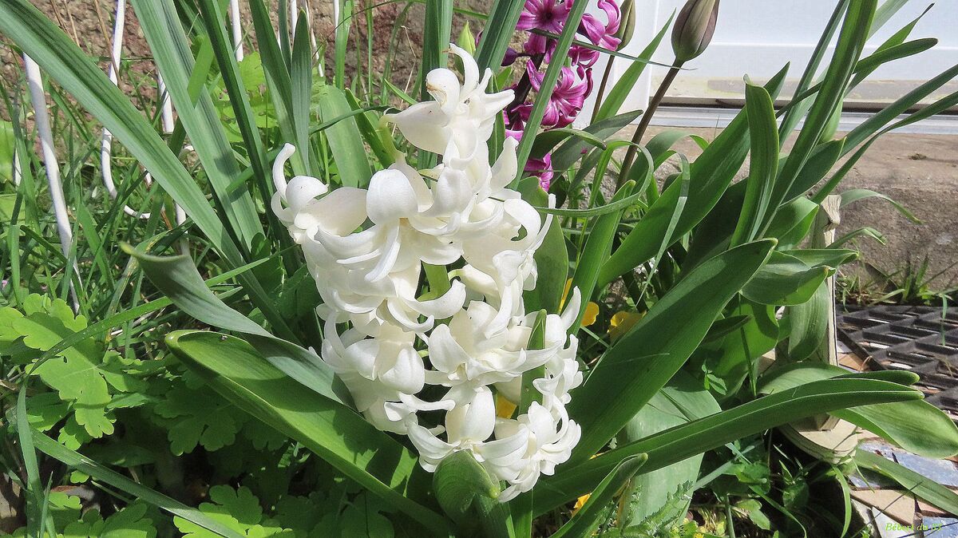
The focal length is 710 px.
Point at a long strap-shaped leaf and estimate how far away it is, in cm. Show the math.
Location: (722, 430)
Opposite edges: (537, 488), (920, 393)
Size in the image = √((920 − 537)² + (488 − 393)²) = 395 px
Real size ≈ 15.1 cm
Depth = focal length × real size / size in the image = 710 × 15.1 / 395 = 27.1 cm
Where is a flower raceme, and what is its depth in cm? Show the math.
Location: (460, 321)
Opposite edges: (391, 118), (502, 497)
Size in the image = √((502 − 391)² + (497 − 118)²) = 395 px
Real size ≈ 13.5 cm
Depth = focal length × real size / size in the image = 710 × 13.5 / 395 = 24.3 cm
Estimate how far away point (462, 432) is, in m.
0.257
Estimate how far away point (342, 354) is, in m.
0.246
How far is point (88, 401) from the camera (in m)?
0.289
